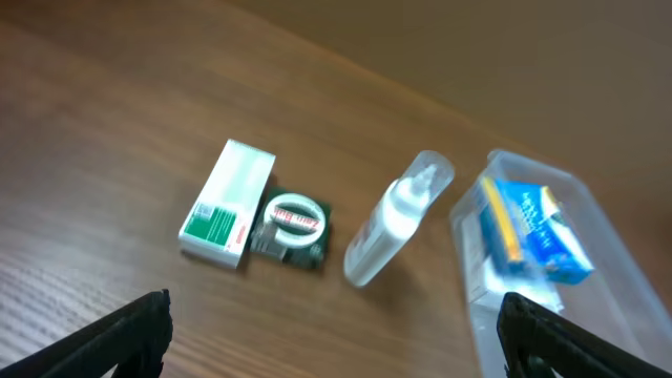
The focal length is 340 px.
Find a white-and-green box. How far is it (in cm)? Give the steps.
Position in the image: (217, 224)
Edges: (201, 192), (255, 211)
Size in the image = sqrt((255 - 201)**2 + (211 - 192)**2) = 57 px
Physical size ~ 4.9 cm
Depth = focal length * physical size / size in the image = 340 * 4.9 / 57 = 29.2 cm
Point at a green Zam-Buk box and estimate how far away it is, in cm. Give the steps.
Position in the image: (290, 234)
Edges: (258, 216), (326, 240)
Size in the image = sqrt((326 - 258)**2 + (240 - 216)**2) = 72 px
Physical size ~ 6.4 cm
Depth = focal length * physical size / size in the image = 340 * 6.4 / 72 = 30.2 cm
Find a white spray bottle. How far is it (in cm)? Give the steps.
Position in the image: (414, 190)
Edges: (377, 205), (414, 232)
Size in the image = sqrt((414 - 377)**2 + (232 - 205)**2) = 46 px
Physical size ~ 3.5 cm
Depth = focal length * physical size / size in the image = 340 * 3.5 / 46 = 25.9 cm
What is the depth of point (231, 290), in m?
0.276
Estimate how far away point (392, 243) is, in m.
0.256
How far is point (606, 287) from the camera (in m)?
0.365
